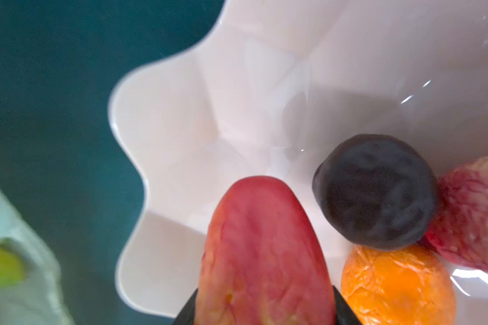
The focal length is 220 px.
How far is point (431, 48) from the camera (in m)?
0.10
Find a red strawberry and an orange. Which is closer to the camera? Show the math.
Red strawberry: at (264, 321), depth ≈ 7.0 cm
Orange: at (397, 287), depth ≈ 11.8 cm
Comparison: 7.0 < 11.8
Answer: red strawberry
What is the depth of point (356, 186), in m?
0.11
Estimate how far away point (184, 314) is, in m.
0.08
